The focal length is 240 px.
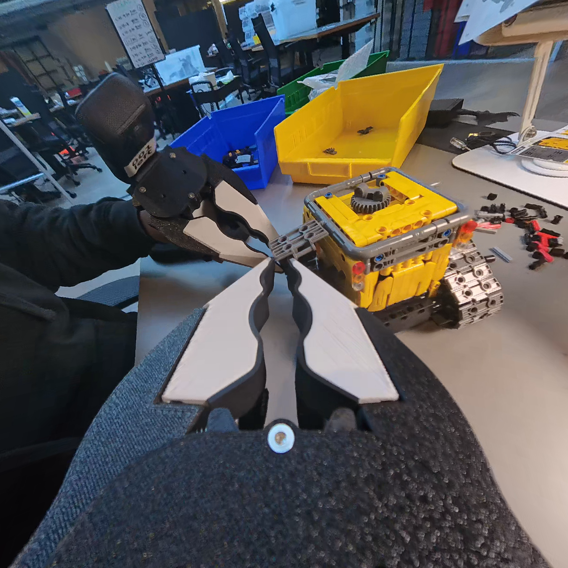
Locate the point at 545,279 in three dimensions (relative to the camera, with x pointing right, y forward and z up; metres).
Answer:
(0.252, 0.229, 0.005)

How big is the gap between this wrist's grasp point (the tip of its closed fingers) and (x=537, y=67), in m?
0.443

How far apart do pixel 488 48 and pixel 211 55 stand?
4649 millimetres

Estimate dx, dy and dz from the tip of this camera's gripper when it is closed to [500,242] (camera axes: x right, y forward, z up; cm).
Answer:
(24.6, 11.9, 3.3)

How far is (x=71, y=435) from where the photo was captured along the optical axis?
198mm

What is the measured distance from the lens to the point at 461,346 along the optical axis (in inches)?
8.12

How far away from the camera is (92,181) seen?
3416 mm

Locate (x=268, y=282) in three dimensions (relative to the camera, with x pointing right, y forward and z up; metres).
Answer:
(-0.008, 0.117, 0.001)

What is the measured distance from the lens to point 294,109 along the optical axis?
2.351 ft

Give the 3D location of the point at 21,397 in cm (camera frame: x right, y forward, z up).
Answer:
(-20.3, 18.4, -8.8)

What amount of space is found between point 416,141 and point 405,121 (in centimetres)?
20.5

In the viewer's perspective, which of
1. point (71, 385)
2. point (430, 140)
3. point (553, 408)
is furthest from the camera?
point (430, 140)

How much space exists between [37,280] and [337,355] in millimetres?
430

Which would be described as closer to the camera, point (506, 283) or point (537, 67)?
point (506, 283)

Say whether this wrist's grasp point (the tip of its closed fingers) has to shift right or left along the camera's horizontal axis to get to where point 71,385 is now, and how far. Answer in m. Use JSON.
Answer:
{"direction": "left", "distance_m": 0.193}

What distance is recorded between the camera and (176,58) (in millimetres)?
2158

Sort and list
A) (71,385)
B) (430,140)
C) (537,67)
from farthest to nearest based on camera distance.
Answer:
(430,140) > (537,67) > (71,385)

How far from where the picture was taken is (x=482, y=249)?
0.269m

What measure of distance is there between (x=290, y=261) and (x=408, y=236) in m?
0.076

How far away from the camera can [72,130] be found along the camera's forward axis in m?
4.037

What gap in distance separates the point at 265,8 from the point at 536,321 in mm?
5188

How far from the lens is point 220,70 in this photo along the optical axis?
6.522ft

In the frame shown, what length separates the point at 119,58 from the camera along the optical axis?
15.636 feet

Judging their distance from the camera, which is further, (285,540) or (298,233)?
(298,233)

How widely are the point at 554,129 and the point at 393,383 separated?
61.7cm

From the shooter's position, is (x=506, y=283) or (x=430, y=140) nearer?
(x=506, y=283)

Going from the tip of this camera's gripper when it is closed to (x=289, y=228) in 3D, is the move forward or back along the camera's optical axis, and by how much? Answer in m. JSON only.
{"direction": "forward", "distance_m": 0.230}
